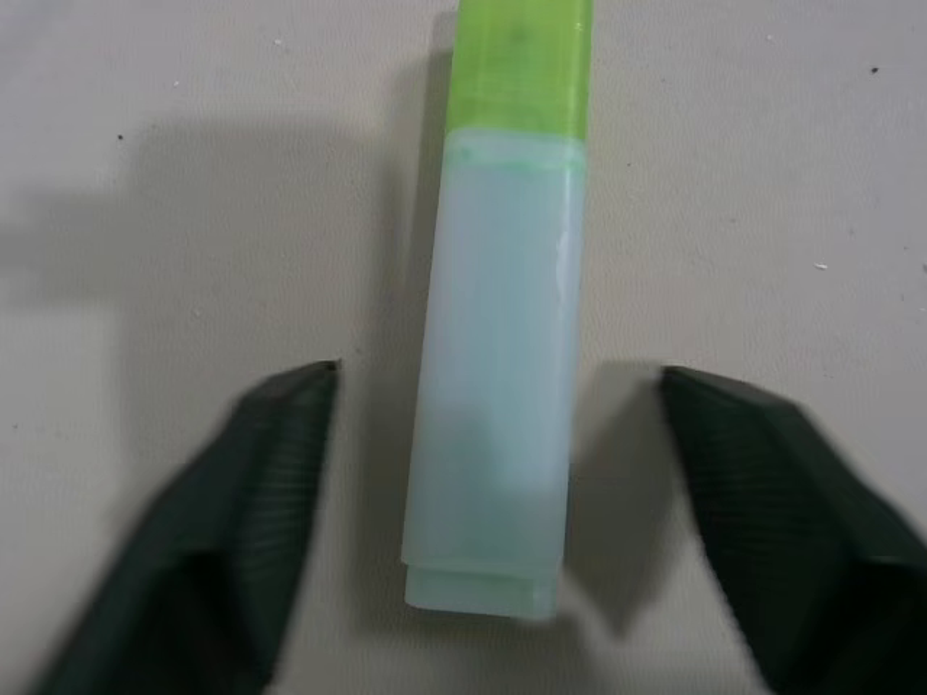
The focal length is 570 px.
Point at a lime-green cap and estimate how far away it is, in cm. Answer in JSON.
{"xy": [519, 73], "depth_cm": 9.3}
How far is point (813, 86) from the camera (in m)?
0.11
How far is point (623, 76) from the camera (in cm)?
11.2
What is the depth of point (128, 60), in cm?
11.5
